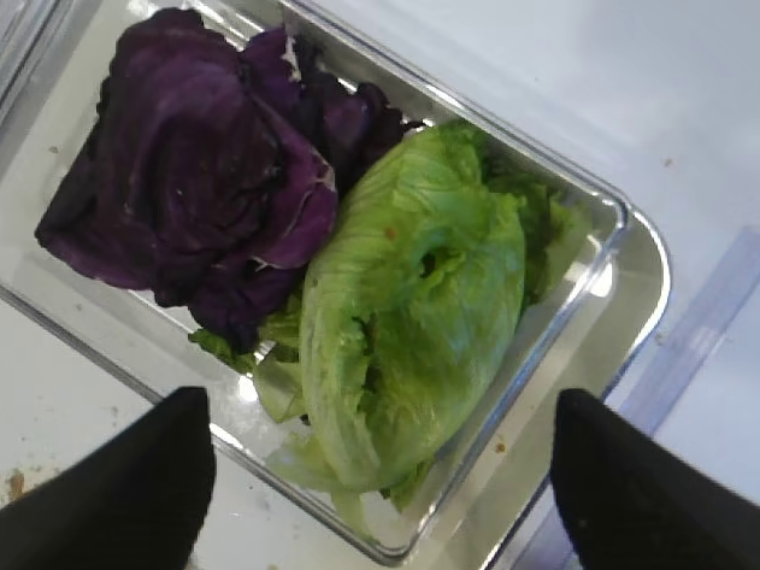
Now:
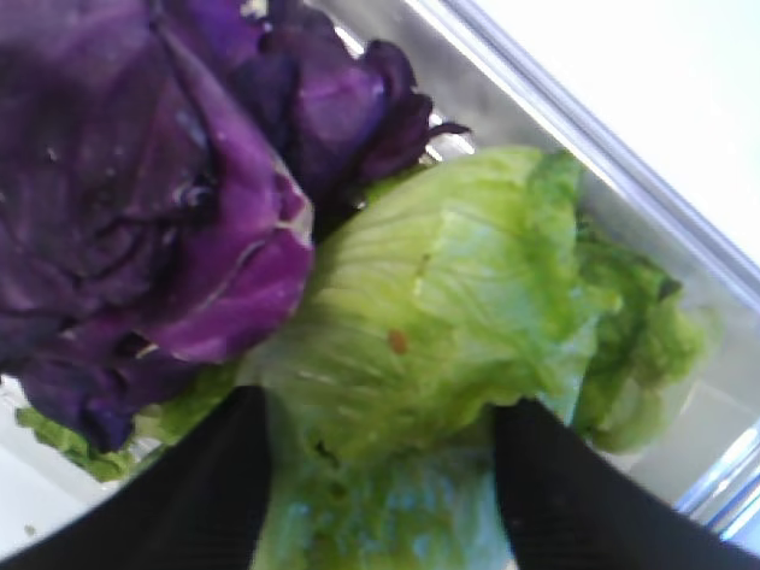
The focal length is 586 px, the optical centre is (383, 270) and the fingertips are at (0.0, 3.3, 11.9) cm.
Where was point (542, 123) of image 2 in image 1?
[461, 115]
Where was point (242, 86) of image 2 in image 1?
[293, 117]
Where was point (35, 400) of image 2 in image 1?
[200, 321]
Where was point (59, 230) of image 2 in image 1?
[210, 204]
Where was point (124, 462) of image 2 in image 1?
[252, 362]
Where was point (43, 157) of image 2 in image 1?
[200, 168]
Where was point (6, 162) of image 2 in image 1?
[182, 174]
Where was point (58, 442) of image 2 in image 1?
[214, 350]
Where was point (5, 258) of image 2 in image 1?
[185, 225]
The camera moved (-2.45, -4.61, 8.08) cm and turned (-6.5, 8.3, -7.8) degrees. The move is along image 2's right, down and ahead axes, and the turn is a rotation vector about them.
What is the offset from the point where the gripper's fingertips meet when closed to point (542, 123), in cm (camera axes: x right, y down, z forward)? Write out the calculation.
In image 1: (461, 115)
Lens distortion: small
With the camera's turn undone = (461, 115) rotated by (6.5, -8.3, 7.8) degrees = (402, 50)
Shift in x = 402 - 542 = -140 px
Pixels from centre = 402 - 383 = 19 px
Depth = (focal length × move right - pixels from centre × move ahead) / shift = (586 × (-2.45) - 19 × 8.08) / (-140) = (-1435.7 - 153.52) / (-140) = -1589.22 / (-140) = 11.4 cm
Right of the camera = (x - centre x) × depth / focal length = (542 - 383) × 11.4 / 586 = 3.1 cm
Down from the camera = (y - centre y) × depth / focal length = (123 - 270) × 11.4 / 586 = -2.9 cm
Offset = (right, down, depth) - fingertips = (3.1, -2.9, 11.4) - (0.0, 3.3, 11.9) = (3.1, -6.2, -0.5) cm
Between the fingers? no
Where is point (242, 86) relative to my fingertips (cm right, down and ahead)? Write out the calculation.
In image 1: (293, 117)
Lens distortion: small
With the camera's turn undone = (293, 117) rotated by (6.5, -8.3, 7.8) degrees = (227, 20)
Shift in y = 20 - 86 = -66 px
Pixels from centre = 20 - 270 = -250 px
Depth = (focal length × move down - pixels from centre × move ahead) / shift = (586 × (-4.61) - (-250) × 8.08) / (-66) = (-2701.46 - (-2020)) / (-66) = -681.46 / (-66) = 10.3 cm
Right of the camera = (x - centre x) × depth / focal length = (242 - 383) × 10.3 / 586 = -2.5 cm
Down from the camera = (y - centre y) × depth / focal length = (86 - 270) × 10.3 / 586 = -3.2 cm
Offset = (right, down, depth) - fingertips = (-2.5, -3.2, 10.3) - (0.0, 3.3, 11.9) = (-2.5, -6.5, -1.6) cm
Between the fingers? no
